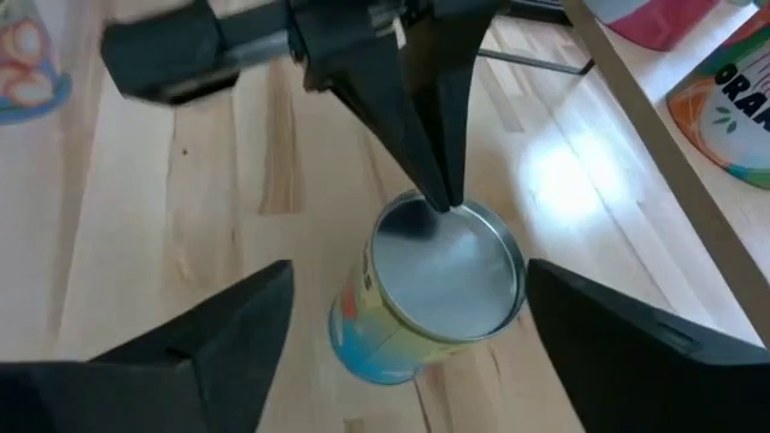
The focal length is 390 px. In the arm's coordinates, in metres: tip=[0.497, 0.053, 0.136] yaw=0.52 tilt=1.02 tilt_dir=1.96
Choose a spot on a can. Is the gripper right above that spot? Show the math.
Can: at (431, 296)
Going straight down, the gripper lands at: (348, 392)
Offset right in the image: about 0.017 m
Offset up in the image: about 0.016 m
Image right, in the arm's axes = (cos(yaw), sin(yaw)) = (cos(0.52), sin(0.52)) = (0.868, 0.497)
Image up, in the arm's axes = (-sin(yaw), cos(yaw)) = (-0.497, 0.868)
Move = offset right * image right + offset up * image up = 0.017 * (0.868, 0.497) + 0.016 * (-0.497, 0.868) = (0.007, 0.022) m
Goal = tip + move = (0.497, 0.053) + (0.007, 0.022) = (0.504, 0.075) m
Distance to move = sqrt(0.007^2 + 0.022^2) = 0.023 m
Lined up (within 0.02 m)? 0.023 >= 0.02, so no
